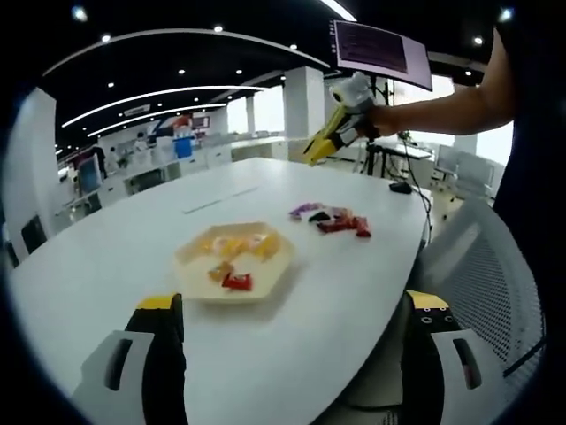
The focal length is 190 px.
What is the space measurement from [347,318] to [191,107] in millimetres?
7285

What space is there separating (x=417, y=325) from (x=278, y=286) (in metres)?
0.232

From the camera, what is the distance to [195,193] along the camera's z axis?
698mm

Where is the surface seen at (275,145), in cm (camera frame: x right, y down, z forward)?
(-27.6, -121.4, 311.0)

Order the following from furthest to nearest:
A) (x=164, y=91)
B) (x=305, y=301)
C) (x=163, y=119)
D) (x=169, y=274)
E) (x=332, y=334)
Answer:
1. (x=163, y=119)
2. (x=164, y=91)
3. (x=169, y=274)
4. (x=305, y=301)
5. (x=332, y=334)

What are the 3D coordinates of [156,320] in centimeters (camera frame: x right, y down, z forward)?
(-6.5, 5.1, 6.2)

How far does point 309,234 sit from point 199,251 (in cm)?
23.6

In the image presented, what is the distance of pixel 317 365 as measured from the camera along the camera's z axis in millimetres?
157

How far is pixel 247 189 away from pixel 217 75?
5.108 m

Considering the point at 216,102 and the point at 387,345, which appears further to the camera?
the point at 216,102

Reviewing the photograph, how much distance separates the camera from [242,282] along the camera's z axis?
10.13 inches

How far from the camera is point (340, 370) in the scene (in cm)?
14.7

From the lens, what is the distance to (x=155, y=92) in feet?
9.998

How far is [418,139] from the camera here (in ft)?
10.143

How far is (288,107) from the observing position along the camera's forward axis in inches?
163.84

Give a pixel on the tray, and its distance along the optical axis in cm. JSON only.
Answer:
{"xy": [232, 257], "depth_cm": 32.3}

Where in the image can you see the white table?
(106, 266)

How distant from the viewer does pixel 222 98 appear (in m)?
5.272

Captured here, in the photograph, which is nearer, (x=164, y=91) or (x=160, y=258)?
(x=160, y=258)
